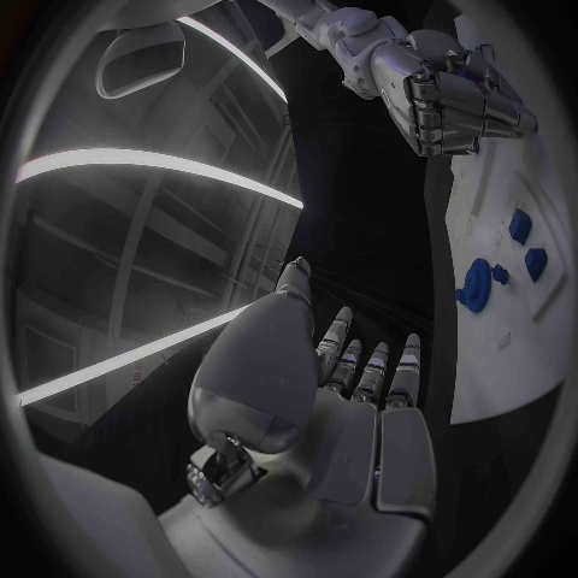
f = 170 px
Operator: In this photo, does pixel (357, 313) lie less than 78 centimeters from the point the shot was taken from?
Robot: no
